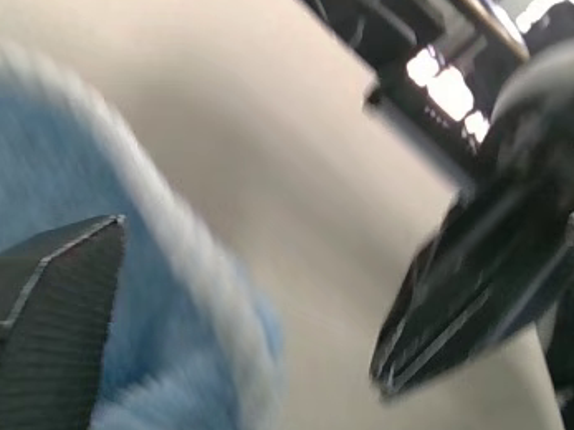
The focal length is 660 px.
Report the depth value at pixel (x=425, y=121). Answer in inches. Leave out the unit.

7.4

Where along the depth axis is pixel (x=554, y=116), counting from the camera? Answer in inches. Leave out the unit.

6.6

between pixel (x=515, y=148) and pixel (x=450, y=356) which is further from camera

pixel (x=515, y=148)

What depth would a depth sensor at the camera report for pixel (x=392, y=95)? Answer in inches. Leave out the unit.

7.5

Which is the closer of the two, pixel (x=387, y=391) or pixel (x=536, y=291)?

pixel (x=387, y=391)

